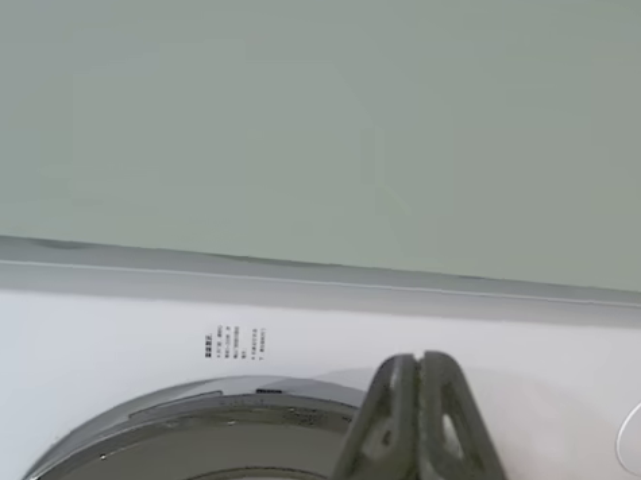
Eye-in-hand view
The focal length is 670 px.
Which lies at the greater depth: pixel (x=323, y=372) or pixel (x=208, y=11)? pixel (x=323, y=372)
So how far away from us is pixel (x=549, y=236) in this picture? approximately 0.563 m
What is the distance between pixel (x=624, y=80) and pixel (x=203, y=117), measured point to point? approximately 0.333 m
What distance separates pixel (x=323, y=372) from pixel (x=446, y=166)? approximately 0.207 m
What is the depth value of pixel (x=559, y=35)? approximately 0.513 m
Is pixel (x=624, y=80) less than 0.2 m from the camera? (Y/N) N
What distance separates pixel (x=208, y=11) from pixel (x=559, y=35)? approximately 0.261 m
